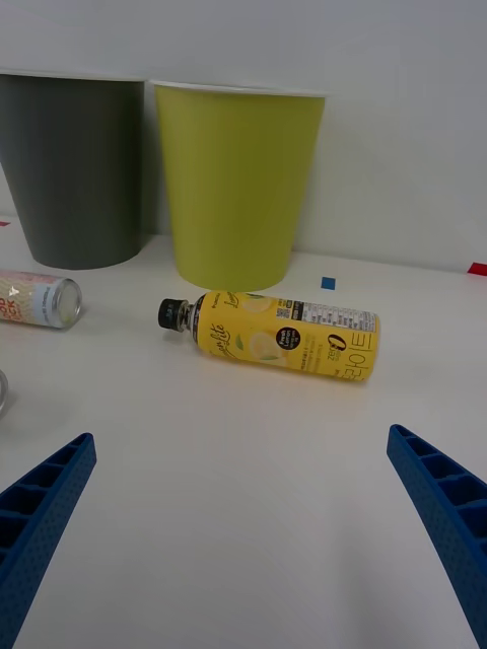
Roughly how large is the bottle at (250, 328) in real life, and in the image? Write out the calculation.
Physical size ≈ 20.5 cm
Opposite edges: (158, 314), (377, 348)
Apparent size = √((377 − 158)² + (348 − 314)²) = 222 px
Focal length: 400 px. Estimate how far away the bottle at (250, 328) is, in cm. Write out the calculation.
Depth = focal length × physical size / apparent size = 400 × 20.5 / 222 = 36.9 cm
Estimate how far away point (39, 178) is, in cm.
46.8
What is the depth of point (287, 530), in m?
0.250
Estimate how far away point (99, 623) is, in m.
0.202
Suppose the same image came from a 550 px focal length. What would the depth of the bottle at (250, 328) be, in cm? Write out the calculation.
Depth = focal length × physical size / apparent size = 550 × 20.5 / 222 = 50.8 cm
